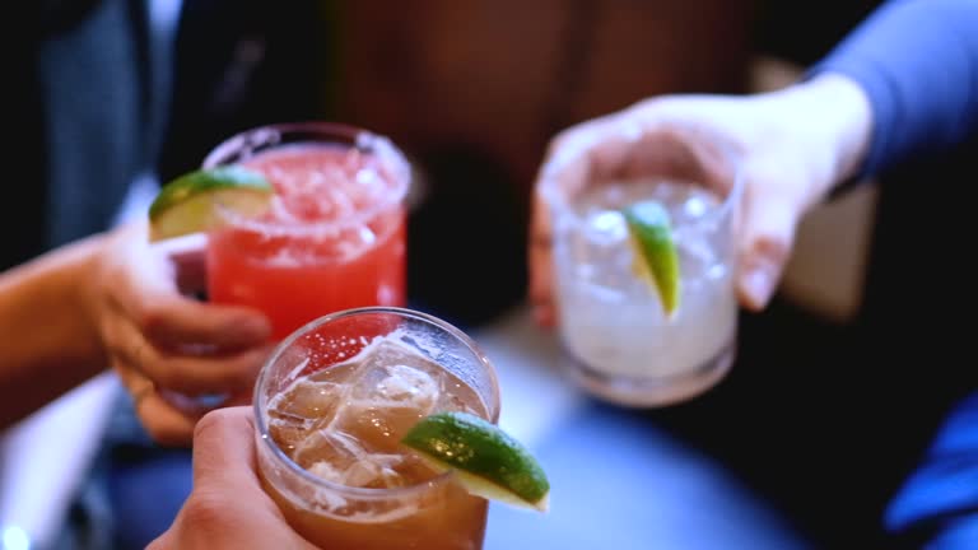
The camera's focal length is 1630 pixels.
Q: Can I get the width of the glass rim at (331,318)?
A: 7.9 cm.
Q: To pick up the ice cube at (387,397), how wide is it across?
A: 2.6 cm.
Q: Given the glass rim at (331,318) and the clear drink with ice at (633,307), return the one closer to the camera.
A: The glass rim.
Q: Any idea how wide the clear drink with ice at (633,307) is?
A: 8.0 cm.
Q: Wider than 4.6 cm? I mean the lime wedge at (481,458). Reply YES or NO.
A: NO.
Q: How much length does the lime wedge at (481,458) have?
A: 4.8 cm.
